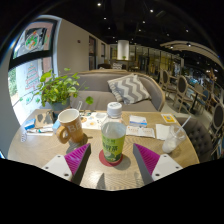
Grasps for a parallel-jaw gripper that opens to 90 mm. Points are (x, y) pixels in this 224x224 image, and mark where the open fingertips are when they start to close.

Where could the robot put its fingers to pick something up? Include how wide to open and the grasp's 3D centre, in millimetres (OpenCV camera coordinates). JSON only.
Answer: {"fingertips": [[99, 121], [128, 117]], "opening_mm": 66, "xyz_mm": [5, 17, 184]}

